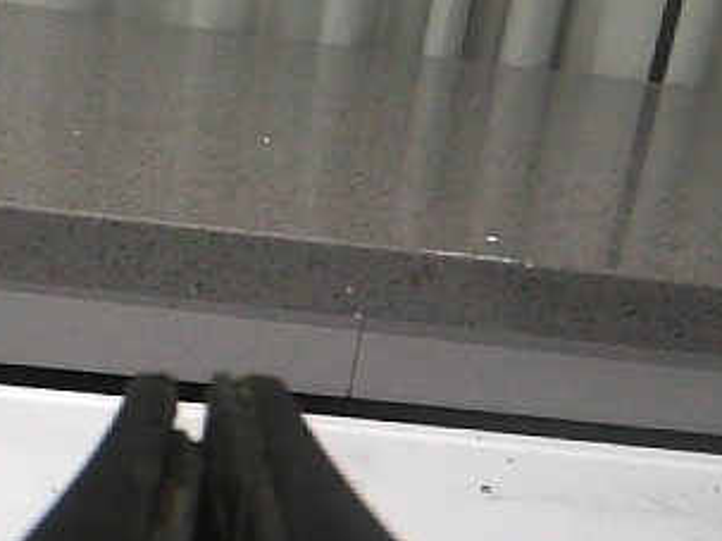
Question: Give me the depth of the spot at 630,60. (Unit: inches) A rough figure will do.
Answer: 49in.

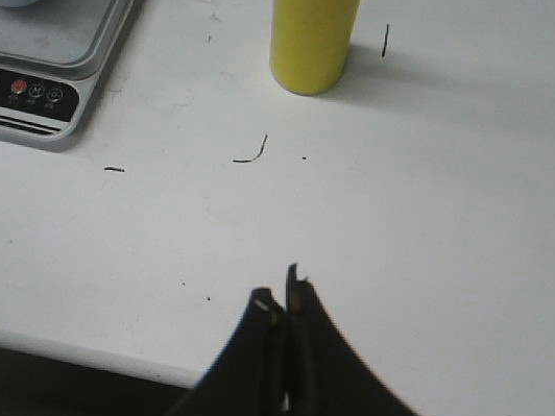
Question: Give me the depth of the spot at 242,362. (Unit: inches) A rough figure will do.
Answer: 3in.

